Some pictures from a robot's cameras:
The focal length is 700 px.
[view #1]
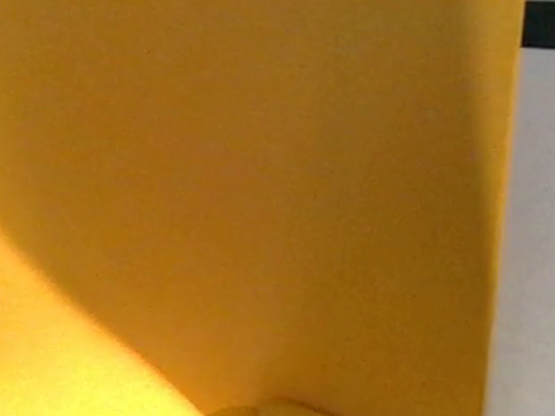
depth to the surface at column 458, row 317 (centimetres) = 7.2
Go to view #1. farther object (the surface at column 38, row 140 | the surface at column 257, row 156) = surface at column 38, row 140
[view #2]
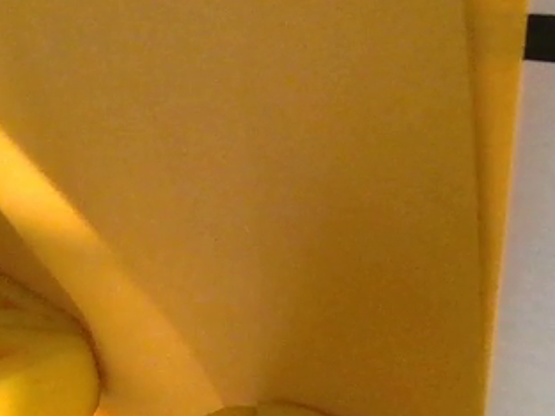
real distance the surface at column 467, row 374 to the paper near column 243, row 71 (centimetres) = 4.1
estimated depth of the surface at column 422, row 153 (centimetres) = 7.0
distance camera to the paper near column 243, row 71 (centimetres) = 8.0
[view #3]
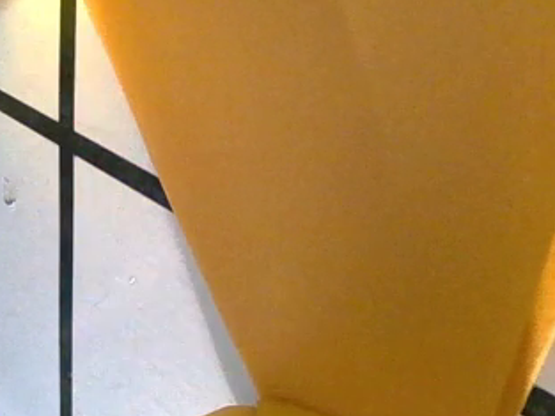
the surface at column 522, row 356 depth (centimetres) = 6.7
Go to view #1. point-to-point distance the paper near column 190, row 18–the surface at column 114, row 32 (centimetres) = 1.4
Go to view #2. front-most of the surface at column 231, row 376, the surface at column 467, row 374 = surface at column 467, row 374
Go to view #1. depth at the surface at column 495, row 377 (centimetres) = 7.0
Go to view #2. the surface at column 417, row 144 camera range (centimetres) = 7.0
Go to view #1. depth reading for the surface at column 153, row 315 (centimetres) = 10.2
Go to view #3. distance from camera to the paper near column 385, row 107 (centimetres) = 6.8
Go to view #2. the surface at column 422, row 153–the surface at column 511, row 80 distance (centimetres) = 1.1
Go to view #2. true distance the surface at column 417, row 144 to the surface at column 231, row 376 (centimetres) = 4.5
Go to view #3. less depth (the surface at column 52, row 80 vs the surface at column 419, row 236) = surface at column 419, row 236
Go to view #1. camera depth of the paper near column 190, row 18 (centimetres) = 8.2
